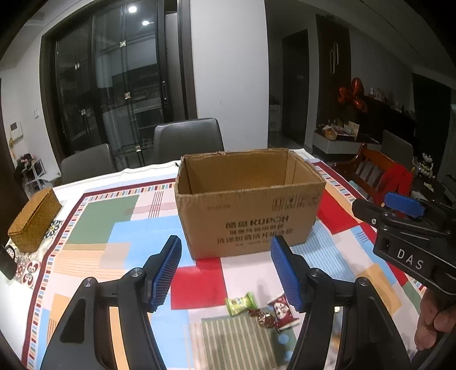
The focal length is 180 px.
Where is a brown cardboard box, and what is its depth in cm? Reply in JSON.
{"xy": [235, 201], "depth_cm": 23.8}
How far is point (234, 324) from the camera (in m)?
0.210
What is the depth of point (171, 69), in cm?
109.0
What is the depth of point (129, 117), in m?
1.262
